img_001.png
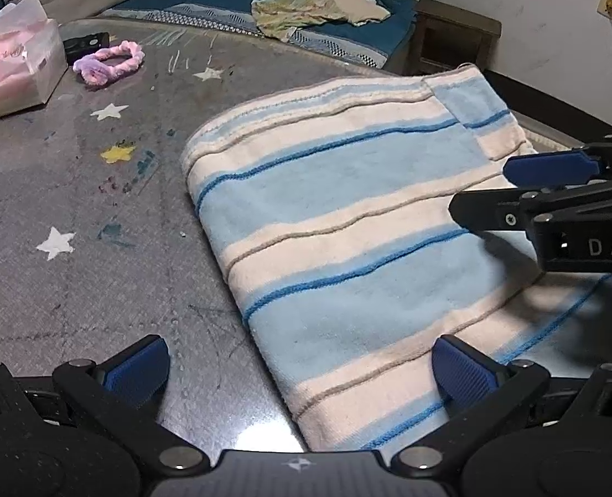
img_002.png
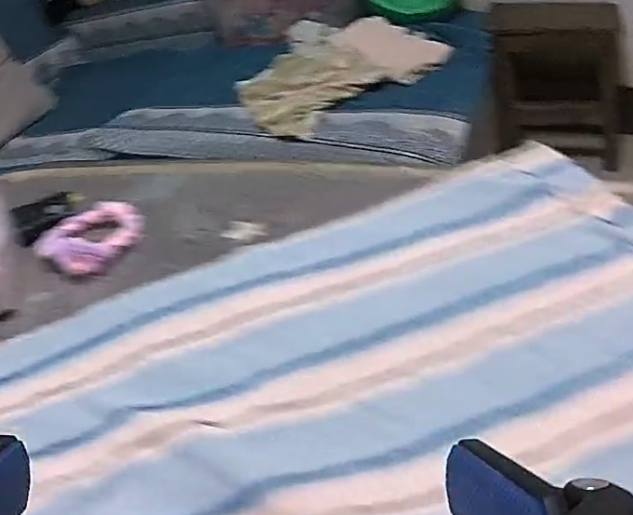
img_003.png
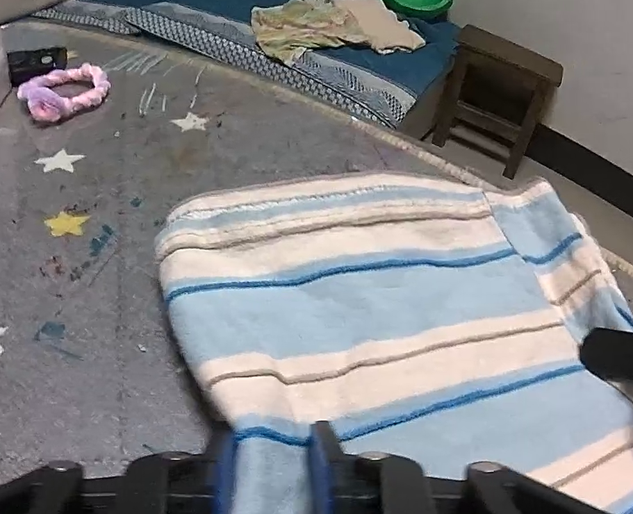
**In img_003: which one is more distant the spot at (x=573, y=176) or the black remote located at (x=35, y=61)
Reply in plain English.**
Seen from the camera, of the spot at (x=573, y=176) and the black remote located at (x=35, y=61) the further one is the spot at (x=573, y=176).

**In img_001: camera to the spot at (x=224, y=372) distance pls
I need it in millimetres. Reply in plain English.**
From the lens, the spot at (x=224, y=372) is about 151 mm away.

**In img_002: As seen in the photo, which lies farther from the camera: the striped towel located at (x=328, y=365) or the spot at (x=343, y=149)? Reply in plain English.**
Of the striped towel located at (x=328, y=365) and the spot at (x=343, y=149), the camera is farther from the spot at (x=343, y=149).

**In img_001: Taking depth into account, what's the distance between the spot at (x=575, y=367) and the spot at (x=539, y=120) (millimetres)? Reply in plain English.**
The distance from the spot at (x=575, y=367) to the spot at (x=539, y=120) is 1833 mm.

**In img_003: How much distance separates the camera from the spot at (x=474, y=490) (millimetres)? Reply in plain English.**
The spot at (x=474, y=490) is at a depth of 86 mm.

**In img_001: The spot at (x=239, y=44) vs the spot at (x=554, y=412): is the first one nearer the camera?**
No.

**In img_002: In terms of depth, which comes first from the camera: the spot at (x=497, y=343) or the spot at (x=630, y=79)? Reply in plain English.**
Looking at the spot at (x=497, y=343) and the spot at (x=630, y=79), the camera sits closer to the spot at (x=497, y=343).

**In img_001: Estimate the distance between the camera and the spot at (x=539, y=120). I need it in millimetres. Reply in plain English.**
The estimated depth of the spot at (x=539, y=120) from the camera is 1589 mm.

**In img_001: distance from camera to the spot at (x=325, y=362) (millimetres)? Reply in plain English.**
Relative to the camera, the spot at (x=325, y=362) sits at a depth of 137 mm.

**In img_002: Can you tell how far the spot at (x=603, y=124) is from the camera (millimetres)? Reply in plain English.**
Along the camera's viewing axis, the spot at (x=603, y=124) is 1620 mm out.

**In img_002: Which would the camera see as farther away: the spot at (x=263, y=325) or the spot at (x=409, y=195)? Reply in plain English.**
Comparing the spot at (x=409, y=195) and the spot at (x=263, y=325), the more distant object is the spot at (x=409, y=195).

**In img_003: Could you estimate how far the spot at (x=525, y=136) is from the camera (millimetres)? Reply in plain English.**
The scene depth at the spot at (x=525, y=136) is 1529 mm.

